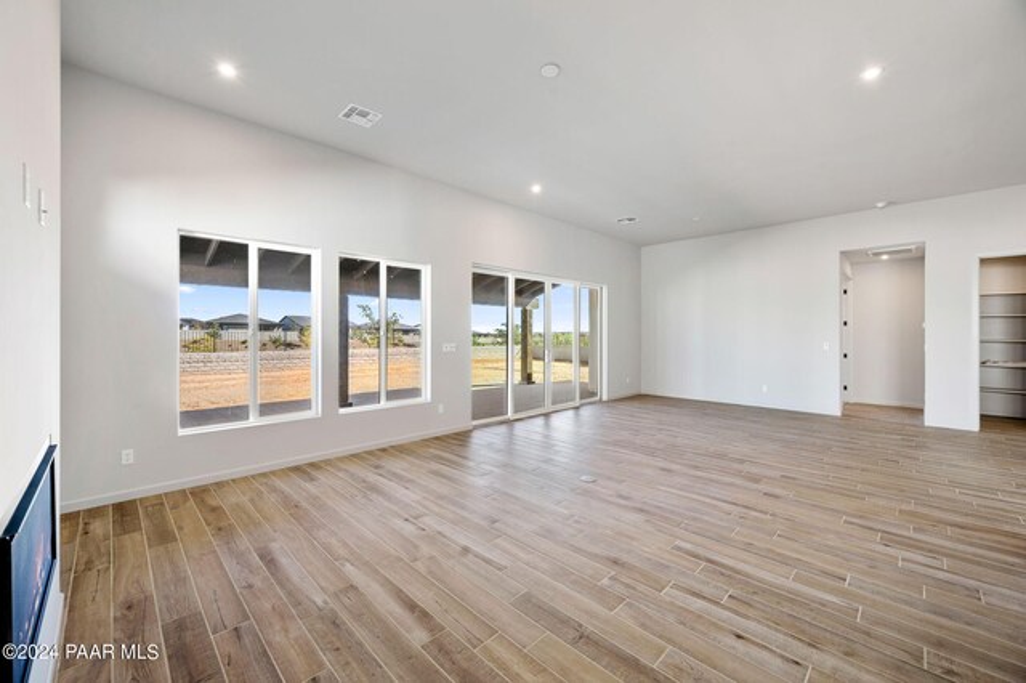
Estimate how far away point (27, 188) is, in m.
1.431
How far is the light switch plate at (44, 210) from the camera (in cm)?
178.1
